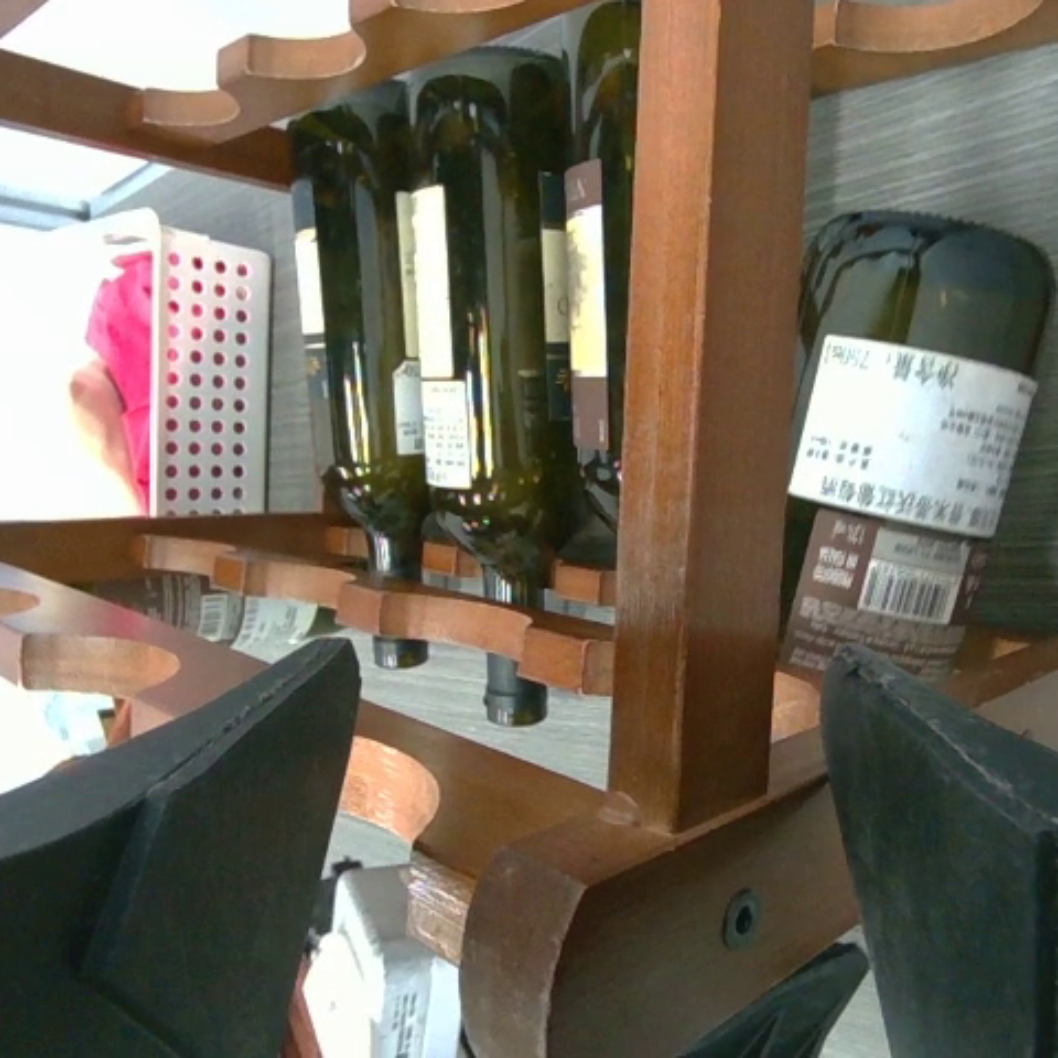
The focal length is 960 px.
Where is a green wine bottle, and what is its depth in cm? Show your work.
Location: (926, 287)
Edge pixels: (905, 617), (932, 217)
Span in the image = √((932 - 905)² + (617 - 217)²) = 401 px
True span ≈ 11.0 cm
Depth = focal length · true span / span in the image = 960 · 11.0 / 401 = 26.3 cm
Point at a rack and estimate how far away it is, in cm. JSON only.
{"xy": [576, 880], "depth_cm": 10.7}
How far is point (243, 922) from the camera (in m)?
0.103
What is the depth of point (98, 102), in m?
0.432
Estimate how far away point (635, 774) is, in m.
0.122
